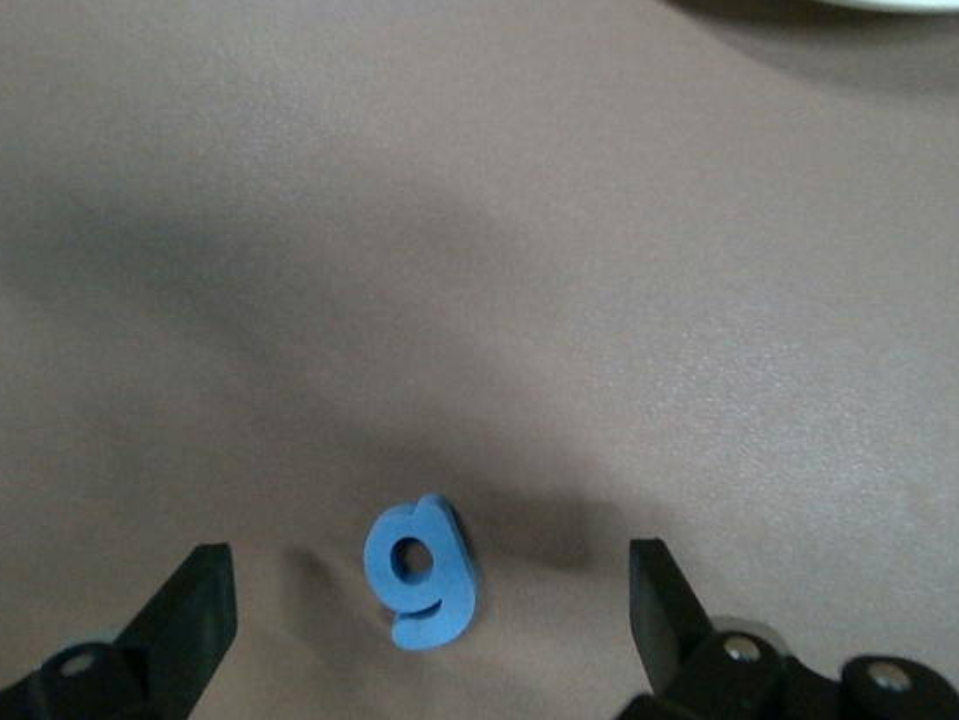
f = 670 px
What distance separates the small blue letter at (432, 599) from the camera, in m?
It's roughly 0.160 m from the lens.

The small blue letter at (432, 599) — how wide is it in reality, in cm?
Probably around 2.4 cm.

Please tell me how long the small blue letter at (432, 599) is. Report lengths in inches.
Probably 1.3 in.

